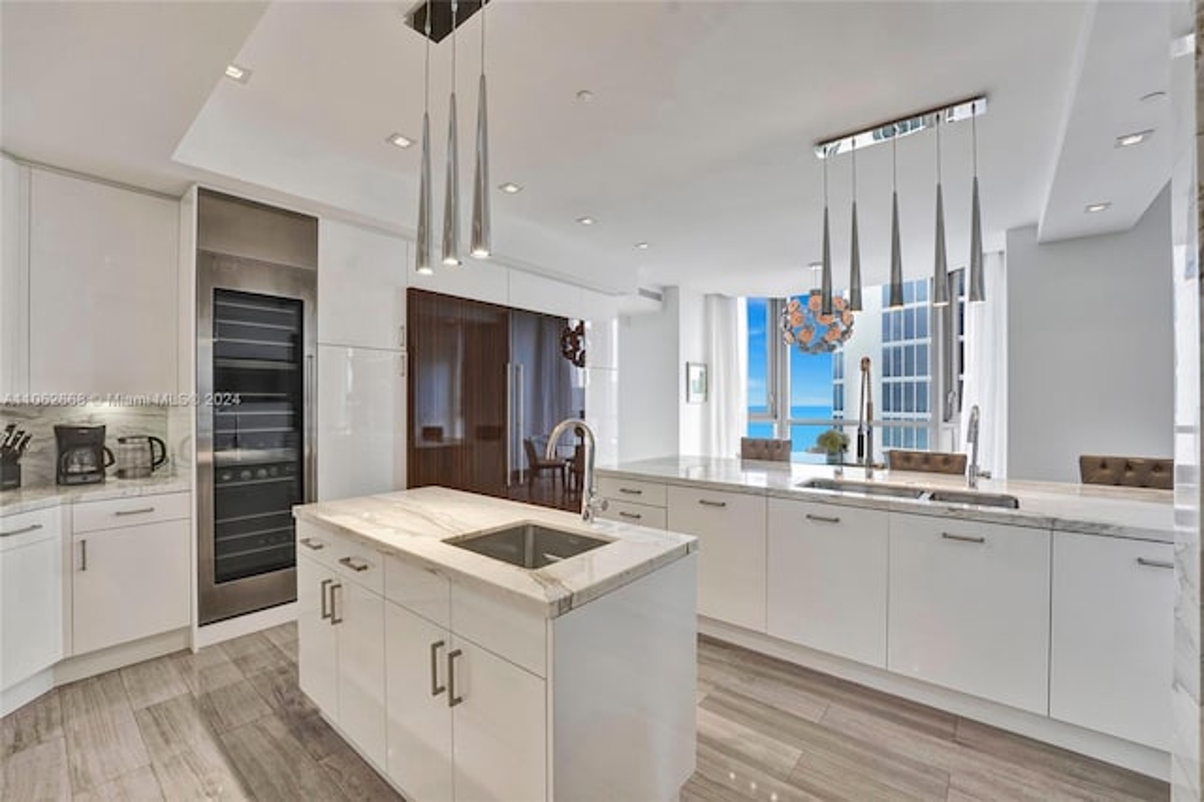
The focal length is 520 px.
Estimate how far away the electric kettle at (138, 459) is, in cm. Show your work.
Opposite edges: (115, 455), (167, 455)
Physical size ~ 30.6 cm
Size in pixels = 167 - 115 = 52 px
Distance from the camera = focal length * physical size / size in pixels = 520 * 30.6 / 52 = 306.0 cm
